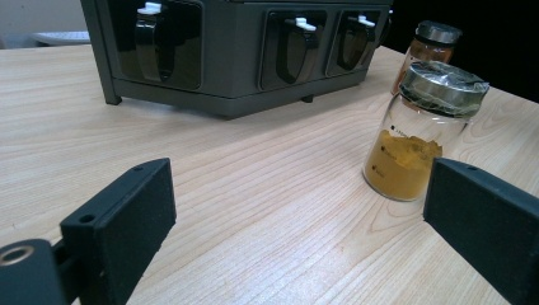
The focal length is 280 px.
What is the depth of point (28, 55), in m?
0.37
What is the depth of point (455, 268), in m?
0.19
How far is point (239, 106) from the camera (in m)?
0.30
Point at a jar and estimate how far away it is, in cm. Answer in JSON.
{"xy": [432, 107], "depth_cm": 19.5}
